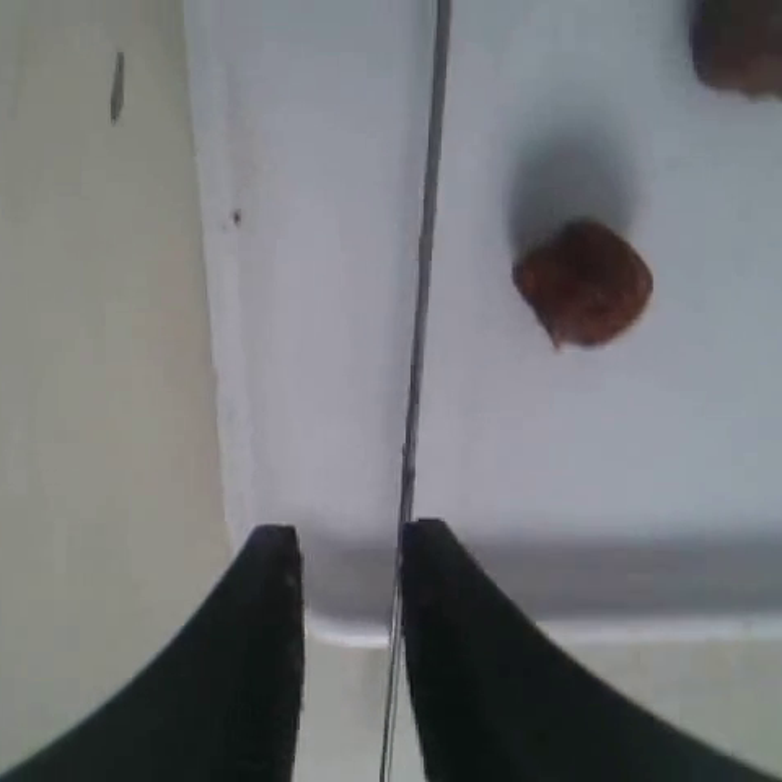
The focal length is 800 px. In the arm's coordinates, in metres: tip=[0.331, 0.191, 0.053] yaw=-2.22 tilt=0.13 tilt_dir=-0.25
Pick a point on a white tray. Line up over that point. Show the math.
White tray: at (654, 484)
Going straight down, the gripper lands at: (355, 441)
Gap right in the picture ~ 0.067 m
Gap up in the picture ~ -0.008 m
Picture right, in the arm's axes = (cos(yaw), sin(yaw)) = (cos(-2.22), sin(-2.22)) = (-0.605, -0.797)
Picture up, in the arm's axes = (-sin(yaw), cos(yaw)) = (0.797, -0.605)
Move = gap right * picture right + gap up * picture up = 0.067 * (-0.605, -0.797) + (-0.008) * (0.797, -0.605) = (-0.047, -0.049) m
Target = tip + move = (0.331, 0.191) + (-0.047, -0.049) = (0.284, 0.142) m
Distance to move = sqrt((-0.047)**2 + (-0.049)**2) = 0.068 m
Lined up to begin with (within 0.02 m)? 0.068 >= 0.02, so no
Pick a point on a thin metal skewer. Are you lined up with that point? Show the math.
Thin metal skewer: at (443, 57)
Going straight down, the gripper lands at: (355, 441)
Gap right in the picture ~ 0.016 m
Gap up in the picture ~ 0.082 m
Picture right, in the arm's axes = (cos(yaw), sin(yaw)) = (cos(-2.22), sin(-2.22)) = (-0.605, -0.797)
Picture up, in the arm's axes = (-sin(yaw), cos(yaw)) = (0.797, -0.605)
Move = gap right * picture right + gap up * picture up = 0.016 * (-0.605, -0.797) + 0.082 * (0.797, -0.605) = (0.056, -0.062) m
Target = tip + move = (0.331, 0.191) + (0.056, -0.062) = (0.387, 0.129) m
Distance to move = sqrt(0.056**2 + (-0.062)**2) = 0.084 m
Lined up (within 0.02 m)? 0.084 >= 0.02, so no
